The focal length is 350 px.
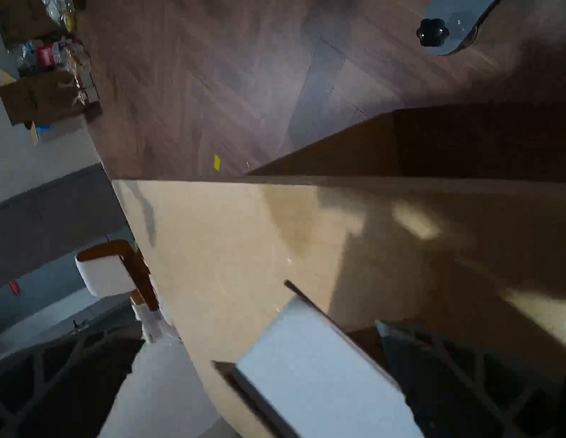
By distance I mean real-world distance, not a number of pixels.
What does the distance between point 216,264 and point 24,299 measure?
584.6cm

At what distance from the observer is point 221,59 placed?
1.393 metres

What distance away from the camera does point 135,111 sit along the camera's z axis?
7.400ft

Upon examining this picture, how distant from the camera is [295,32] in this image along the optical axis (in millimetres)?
1081

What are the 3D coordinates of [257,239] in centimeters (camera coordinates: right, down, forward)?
(-2.2, 1.7, 29.7)

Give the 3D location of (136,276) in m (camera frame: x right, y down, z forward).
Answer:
(-0.961, 0.376, 2.196)

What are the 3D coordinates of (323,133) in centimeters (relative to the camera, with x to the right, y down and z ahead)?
(13.9, -29.1, 118.3)

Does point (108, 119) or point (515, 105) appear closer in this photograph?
point (515, 105)

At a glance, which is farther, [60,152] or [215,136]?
[60,152]

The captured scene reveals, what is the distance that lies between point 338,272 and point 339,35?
941mm

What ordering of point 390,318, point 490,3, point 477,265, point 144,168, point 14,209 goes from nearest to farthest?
point 477,265 < point 390,318 < point 490,3 < point 144,168 < point 14,209

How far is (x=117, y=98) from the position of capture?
7.904 feet

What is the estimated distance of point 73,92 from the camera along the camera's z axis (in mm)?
2631

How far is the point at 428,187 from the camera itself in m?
0.162

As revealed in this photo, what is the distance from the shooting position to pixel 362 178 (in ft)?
0.651

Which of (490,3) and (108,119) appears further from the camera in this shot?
(108,119)

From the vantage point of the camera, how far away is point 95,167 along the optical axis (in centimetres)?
351.9

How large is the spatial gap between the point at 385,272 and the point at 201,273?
0.966 feet

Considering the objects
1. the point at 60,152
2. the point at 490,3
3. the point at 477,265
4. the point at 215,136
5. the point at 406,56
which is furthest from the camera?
the point at 60,152

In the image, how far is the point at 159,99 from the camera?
6.378 feet

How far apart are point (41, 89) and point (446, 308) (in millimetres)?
3227

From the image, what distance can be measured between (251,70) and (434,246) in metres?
1.281

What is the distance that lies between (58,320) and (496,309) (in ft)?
19.187
